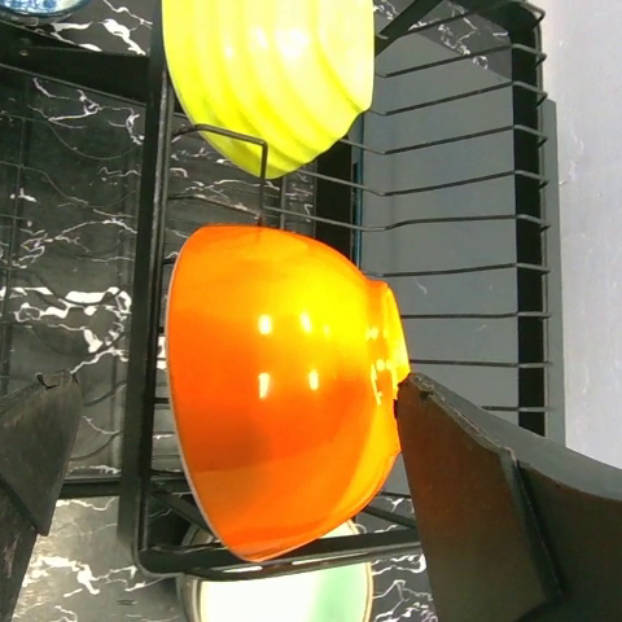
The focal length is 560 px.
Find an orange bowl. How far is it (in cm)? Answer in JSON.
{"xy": [288, 350], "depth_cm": 15.7}
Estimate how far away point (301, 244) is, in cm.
18.4
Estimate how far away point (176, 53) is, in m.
0.185
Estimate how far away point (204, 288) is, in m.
0.161
